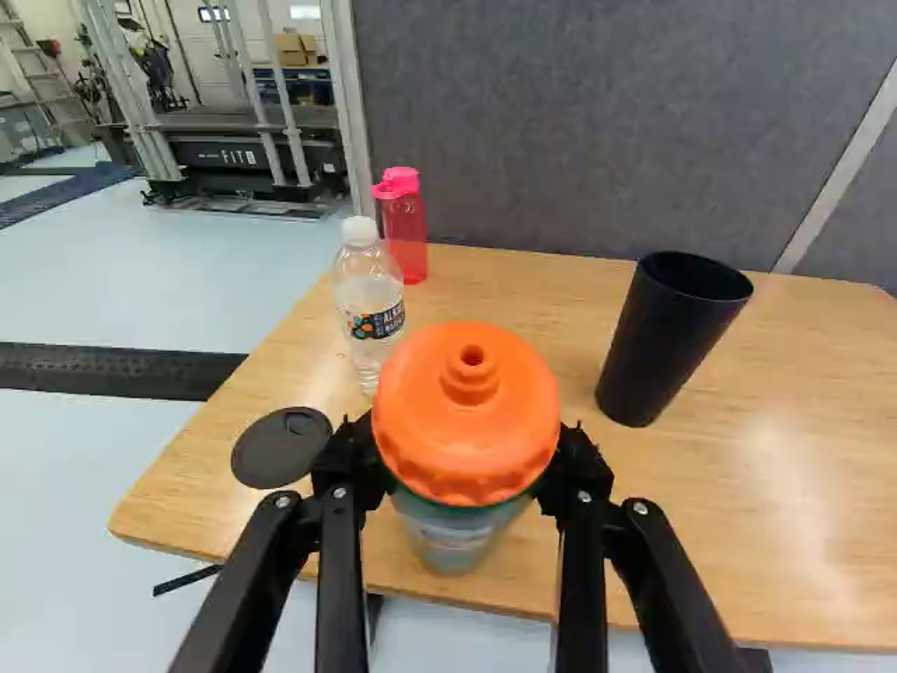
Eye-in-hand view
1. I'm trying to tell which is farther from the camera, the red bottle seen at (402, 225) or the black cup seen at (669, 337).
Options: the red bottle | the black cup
the red bottle
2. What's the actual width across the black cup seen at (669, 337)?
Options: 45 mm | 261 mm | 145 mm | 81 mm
81 mm
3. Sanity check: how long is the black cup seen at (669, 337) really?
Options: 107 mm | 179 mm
179 mm
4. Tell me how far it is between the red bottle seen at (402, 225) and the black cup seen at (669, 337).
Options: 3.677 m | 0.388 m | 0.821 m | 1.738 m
0.388 m
